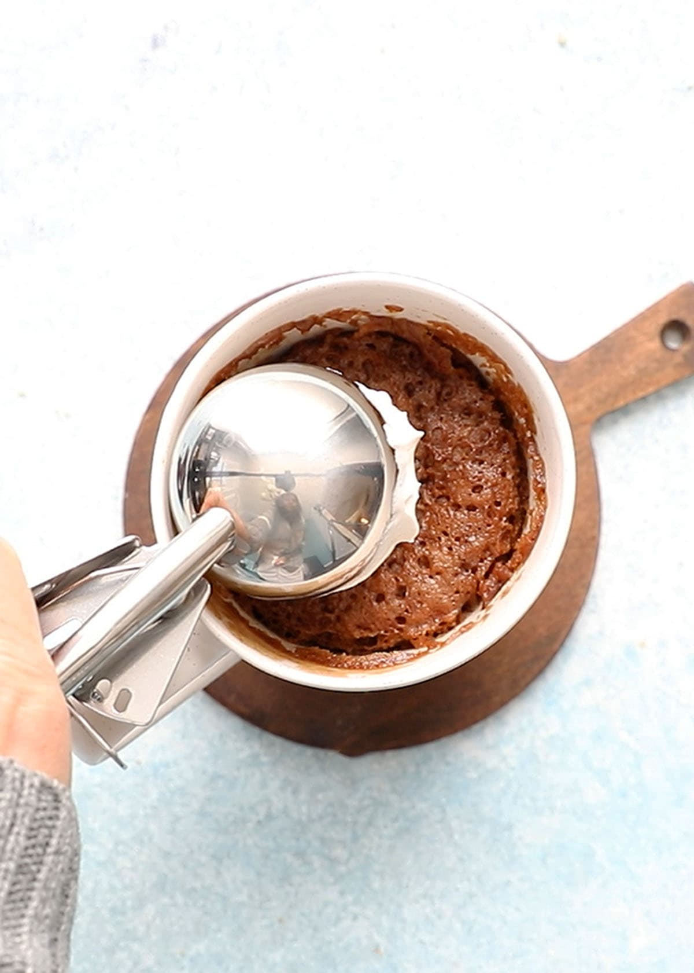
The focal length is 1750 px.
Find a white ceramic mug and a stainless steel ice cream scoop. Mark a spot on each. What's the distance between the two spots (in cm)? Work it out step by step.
White ceramic mug: at (413, 308), depth: about 39.0 cm
Stainless steel ice cream scoop: at (237, 524), depth: about 36.9 cm
Offset in the image plane: about 6.1 cm
Depth offset = 39.0 - 36.9 = 2.1 cm
Straight-line distance = sqrt(offset in the image plane^2 + depth offset^2) = sqrt(6.1^2 + 2.1^2) = 6.5 cm
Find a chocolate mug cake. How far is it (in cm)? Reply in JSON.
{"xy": [449, 477], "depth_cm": 40.3}
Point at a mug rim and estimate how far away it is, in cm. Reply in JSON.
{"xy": [429, 657], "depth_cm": 38.6}
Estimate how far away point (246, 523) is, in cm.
37.1
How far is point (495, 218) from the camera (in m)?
0.447
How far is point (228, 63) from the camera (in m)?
0.454
